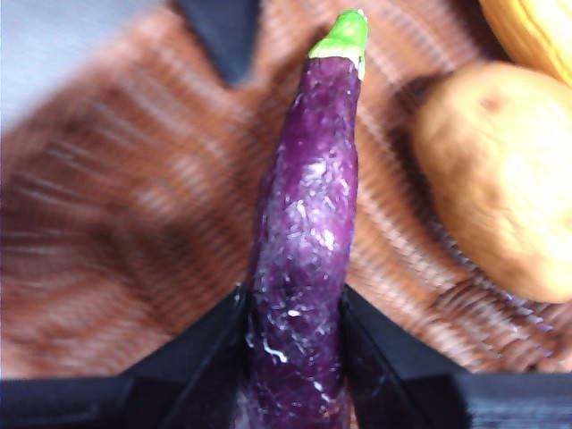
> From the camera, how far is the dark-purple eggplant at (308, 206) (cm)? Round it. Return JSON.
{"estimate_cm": 11}
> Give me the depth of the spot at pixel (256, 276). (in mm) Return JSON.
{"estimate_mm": 114}
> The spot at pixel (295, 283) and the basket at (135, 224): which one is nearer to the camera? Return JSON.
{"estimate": "spot at pixel (295, 283)"}
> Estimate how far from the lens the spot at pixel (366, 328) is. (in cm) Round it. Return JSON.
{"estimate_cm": 10}
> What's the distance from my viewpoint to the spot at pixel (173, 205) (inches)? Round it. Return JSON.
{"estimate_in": 7}
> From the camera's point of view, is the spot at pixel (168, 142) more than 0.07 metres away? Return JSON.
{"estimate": true}
